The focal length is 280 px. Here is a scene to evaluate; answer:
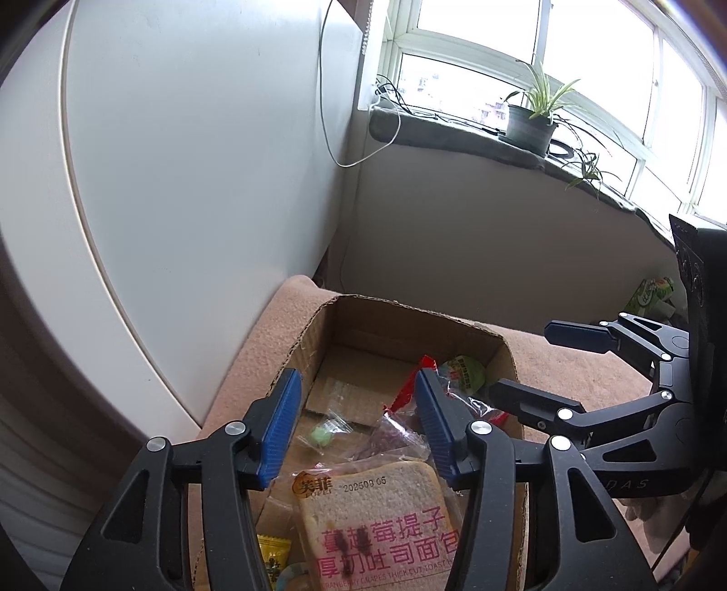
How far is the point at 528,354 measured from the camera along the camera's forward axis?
0.290 meters

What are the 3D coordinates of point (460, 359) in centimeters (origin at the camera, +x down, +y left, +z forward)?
(5.2, -9.3, 24.0)

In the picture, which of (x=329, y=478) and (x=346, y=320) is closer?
(x=329, y=478)

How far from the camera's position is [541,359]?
28.6 centimetres

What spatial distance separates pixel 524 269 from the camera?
69.7 cm

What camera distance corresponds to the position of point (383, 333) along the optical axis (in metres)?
0.254

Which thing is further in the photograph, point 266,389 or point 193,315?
point 266,389

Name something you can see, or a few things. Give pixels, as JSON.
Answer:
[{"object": "window", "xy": [536, 55]}]

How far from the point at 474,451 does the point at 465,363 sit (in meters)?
0.178

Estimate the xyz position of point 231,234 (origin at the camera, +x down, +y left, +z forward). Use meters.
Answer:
(-0.056, 0.106, 0.211)

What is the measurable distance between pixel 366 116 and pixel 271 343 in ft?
1.773

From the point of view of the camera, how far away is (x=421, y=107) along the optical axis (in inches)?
42.57

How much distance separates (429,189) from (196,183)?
57.9 cm

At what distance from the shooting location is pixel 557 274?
26.82 inches

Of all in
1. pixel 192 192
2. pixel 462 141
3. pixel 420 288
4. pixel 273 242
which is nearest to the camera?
pixel 192 192

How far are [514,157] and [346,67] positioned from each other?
1.384 ft

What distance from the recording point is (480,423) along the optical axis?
0.077 m

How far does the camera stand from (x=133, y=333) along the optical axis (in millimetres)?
114
